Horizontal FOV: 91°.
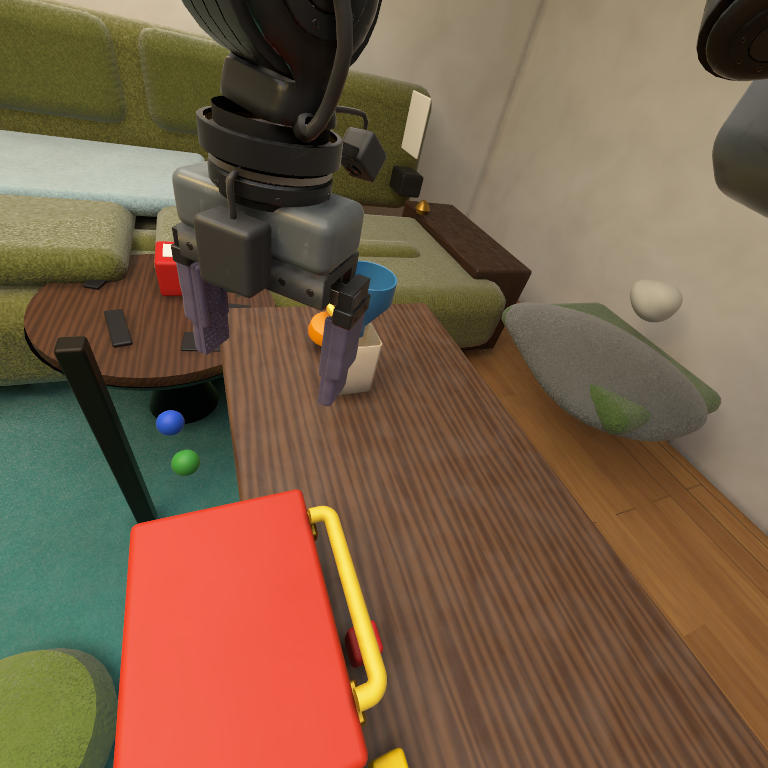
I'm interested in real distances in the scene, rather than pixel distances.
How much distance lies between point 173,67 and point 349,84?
0.909 meters

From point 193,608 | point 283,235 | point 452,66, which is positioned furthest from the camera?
point 452,66

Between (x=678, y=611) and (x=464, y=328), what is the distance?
1426 mm

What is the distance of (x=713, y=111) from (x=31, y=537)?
3.205m

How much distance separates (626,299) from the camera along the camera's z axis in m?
2.251

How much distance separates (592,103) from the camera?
7.582ft

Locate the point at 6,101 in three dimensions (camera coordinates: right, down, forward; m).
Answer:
(-1.714, -1.283, 1.719)

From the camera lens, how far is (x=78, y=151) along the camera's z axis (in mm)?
1751

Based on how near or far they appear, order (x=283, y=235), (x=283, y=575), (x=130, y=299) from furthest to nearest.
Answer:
1. (x=130, y=299)
2. (x=283, y=575)
3. (x=283, y=235)

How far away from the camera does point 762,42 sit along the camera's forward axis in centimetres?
28.2

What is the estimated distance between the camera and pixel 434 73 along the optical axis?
2606 millimetres

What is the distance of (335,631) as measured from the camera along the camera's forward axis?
37.3 cm

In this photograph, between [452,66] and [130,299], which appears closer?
[130,299]

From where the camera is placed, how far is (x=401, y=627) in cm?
47.0

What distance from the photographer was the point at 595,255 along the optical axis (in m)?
2.399

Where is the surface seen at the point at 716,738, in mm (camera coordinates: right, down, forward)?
(398, 424, 453)

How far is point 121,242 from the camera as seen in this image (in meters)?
1.355

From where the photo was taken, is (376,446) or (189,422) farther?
(189,422)

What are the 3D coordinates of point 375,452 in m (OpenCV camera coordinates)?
(-0.015, 0.119, 0.656)

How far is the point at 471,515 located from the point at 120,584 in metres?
1.093

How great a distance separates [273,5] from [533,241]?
121.63 inches

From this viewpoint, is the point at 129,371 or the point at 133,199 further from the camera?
the point at 133,199

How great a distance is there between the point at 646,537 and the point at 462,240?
5.683ft
